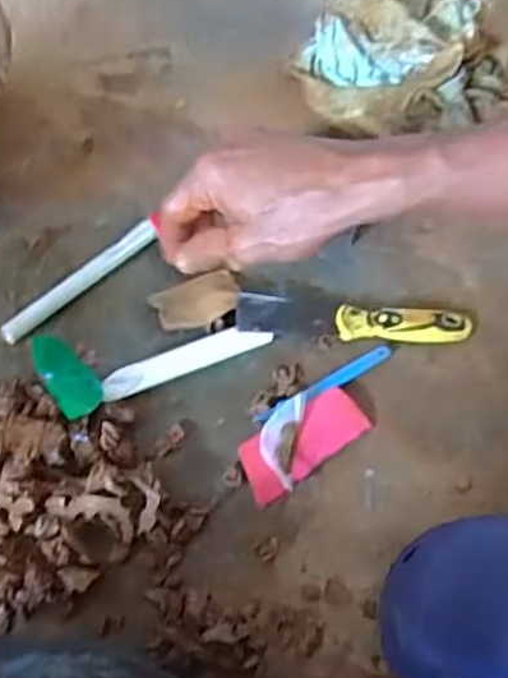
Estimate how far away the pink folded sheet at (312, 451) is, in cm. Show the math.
Edges: (247, 482), (361, 406)
Actual size ≈ 10.5 cm
Size in the image = √((361 − 247)² + (482 − 406)²) = 137 px
Focal length ≈ 720 px
Distance from the camera = focal length × actual size / size in the image = 720 × 10.5 / 137 = 55.2 cm
